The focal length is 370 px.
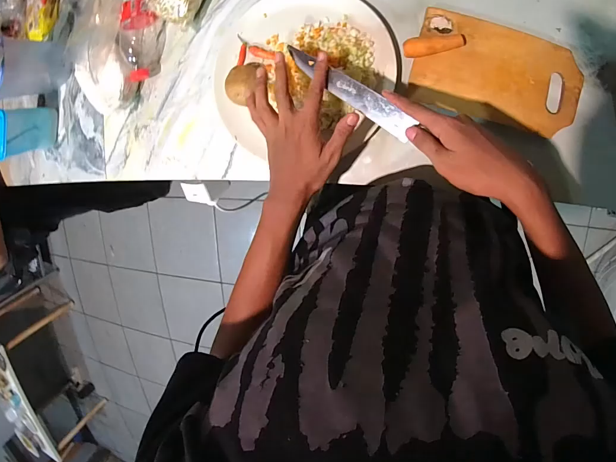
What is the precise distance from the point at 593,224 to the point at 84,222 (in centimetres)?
264.0

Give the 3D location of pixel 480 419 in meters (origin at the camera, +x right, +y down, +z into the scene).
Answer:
(0.088, 0.100, 0.158)

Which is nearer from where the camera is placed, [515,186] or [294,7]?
[515,186]

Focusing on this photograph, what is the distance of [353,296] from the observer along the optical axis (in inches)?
10.07

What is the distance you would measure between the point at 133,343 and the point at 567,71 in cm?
247.4

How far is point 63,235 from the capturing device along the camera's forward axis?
2.023m

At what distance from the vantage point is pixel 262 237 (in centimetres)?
44.4

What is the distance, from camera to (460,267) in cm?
28.2

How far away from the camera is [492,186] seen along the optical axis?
0.964ft

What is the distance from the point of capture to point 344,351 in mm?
213

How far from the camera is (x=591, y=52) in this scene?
0.346 meters

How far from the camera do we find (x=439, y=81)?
1.357ft

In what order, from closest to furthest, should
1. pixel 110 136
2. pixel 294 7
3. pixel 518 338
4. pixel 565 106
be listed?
pixel 518 338 → pixel 565 106 → pixel 294 7 → pixel 110 136

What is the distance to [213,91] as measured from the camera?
510mm

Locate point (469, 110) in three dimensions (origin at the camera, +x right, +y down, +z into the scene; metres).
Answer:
(0.201, -0.157, 0.416)

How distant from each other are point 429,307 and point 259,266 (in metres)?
0.240

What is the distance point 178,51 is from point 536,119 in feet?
1.780

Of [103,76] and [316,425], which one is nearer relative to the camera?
[316,425]

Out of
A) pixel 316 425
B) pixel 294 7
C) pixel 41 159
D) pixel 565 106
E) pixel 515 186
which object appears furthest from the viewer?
pixel 41 159

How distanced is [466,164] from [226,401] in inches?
10.84

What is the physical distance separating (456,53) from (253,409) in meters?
0.442

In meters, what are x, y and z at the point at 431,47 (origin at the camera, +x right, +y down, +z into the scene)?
(0.143, -0.228, 0.387)
